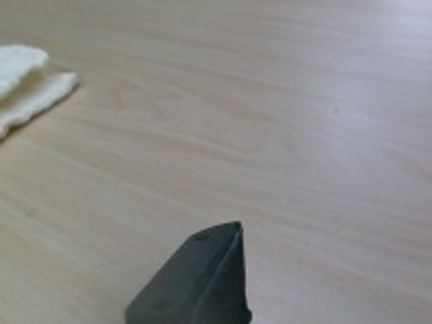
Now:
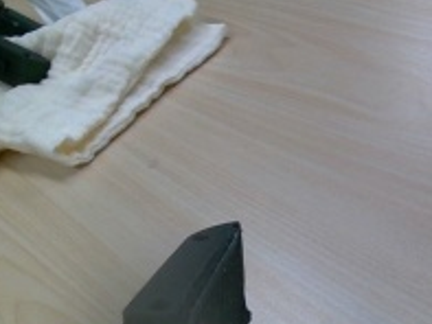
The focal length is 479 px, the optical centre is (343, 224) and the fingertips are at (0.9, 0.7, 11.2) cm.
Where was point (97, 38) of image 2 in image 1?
out of view
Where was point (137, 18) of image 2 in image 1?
out of view
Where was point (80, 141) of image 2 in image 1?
out of view
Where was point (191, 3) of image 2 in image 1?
[43, 55]
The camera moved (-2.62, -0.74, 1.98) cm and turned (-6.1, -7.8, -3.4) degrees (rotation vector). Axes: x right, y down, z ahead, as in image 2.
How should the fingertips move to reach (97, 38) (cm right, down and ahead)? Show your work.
Same point in image 1: out of view, so can't triangulate
Depth by eye ≈ 28.0 cm
Right of the camera ≈ -14.5 cm
Down from the camera ≈ -11.1 cm
Offset = (right, down, depth) - fingertips = (-14.5, -11.1, 28.0) - (0.9, 0.7, 11.2) = (-15.4, -11.8, 16.8) cm
Between the fingers? no
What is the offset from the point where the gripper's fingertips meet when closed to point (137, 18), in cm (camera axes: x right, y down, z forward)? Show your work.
Same point in image 1: out of view, so can't triangulate
Depth by eye ≈ 29.0 cm
Right of the camera ≈ -12.6 cm
Down from the camera ≈ -12.6 cm
Offset = (right, down, depth) - fingertips = (-12.6, -12.6, 29.0) - (0.9, 0.7, 11.2) = (-13.5, -13.3, 17.8) cm
Between the fingers? no
